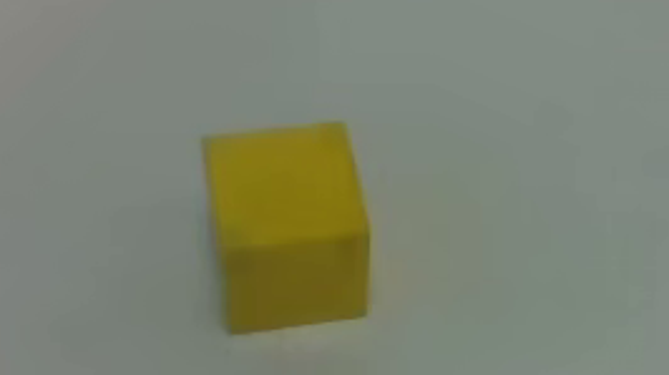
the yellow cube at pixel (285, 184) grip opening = 3.9cm
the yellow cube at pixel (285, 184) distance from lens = 40.8cm
